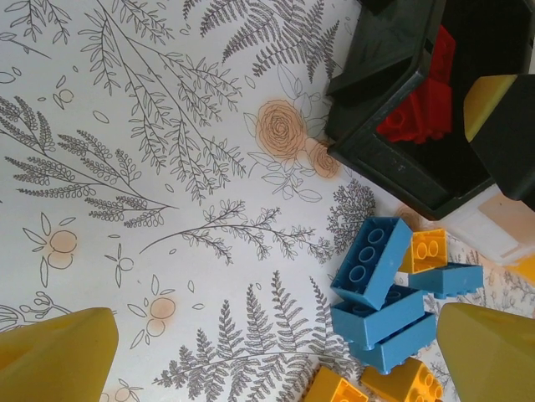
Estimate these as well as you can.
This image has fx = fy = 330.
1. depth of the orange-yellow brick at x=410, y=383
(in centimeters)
22.0 cm
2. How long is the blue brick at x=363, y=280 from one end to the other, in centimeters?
6.5 cm
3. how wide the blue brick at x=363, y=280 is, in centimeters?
3.7 cm
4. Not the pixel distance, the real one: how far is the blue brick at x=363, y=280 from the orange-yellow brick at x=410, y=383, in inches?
3.1 in
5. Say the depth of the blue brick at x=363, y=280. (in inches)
8.6 in
